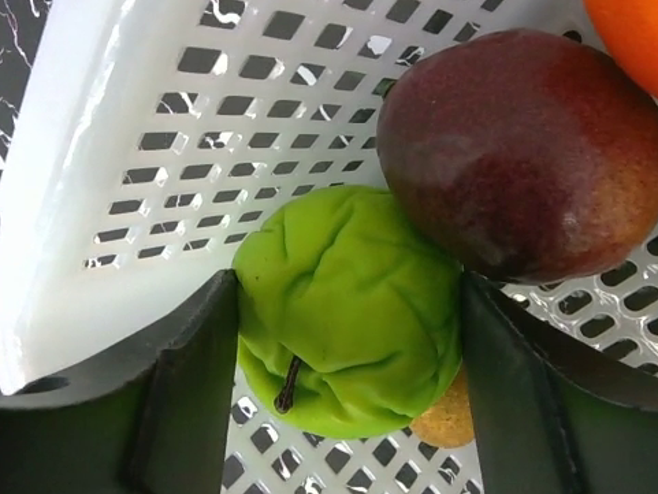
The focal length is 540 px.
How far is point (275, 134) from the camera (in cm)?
13.4
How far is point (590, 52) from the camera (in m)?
0.115
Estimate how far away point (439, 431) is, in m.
0.166
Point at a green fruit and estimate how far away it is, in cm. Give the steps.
Pixel: (350, 323)
Edge pixels: (343, 186), (354, 436)
Size in the image = √((354 − 343)² + (436 − 186)²) = 250 px
Actual size ≈ 6.4 cm
Distance = focal length × actual size / size in the image = 540 × 6.4 / 250 = 13.8 cm
